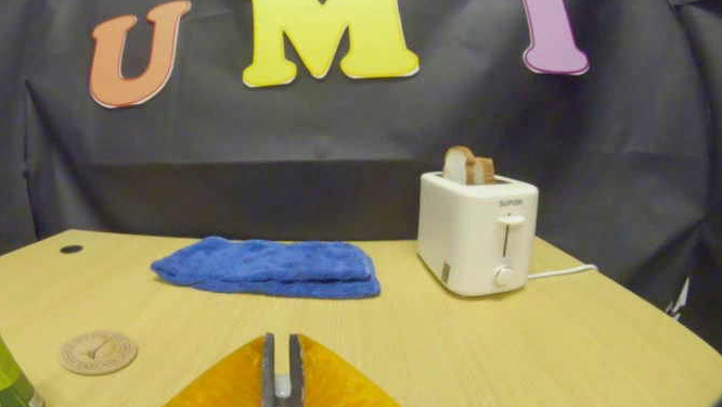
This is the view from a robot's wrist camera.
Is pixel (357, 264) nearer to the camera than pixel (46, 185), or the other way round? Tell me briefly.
The closer one is pixel (357, 264).
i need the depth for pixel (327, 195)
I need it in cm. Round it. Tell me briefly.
Roughly 68 centimeters from the viewpoint.
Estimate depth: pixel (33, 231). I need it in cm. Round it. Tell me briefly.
Around 68 centimeters.
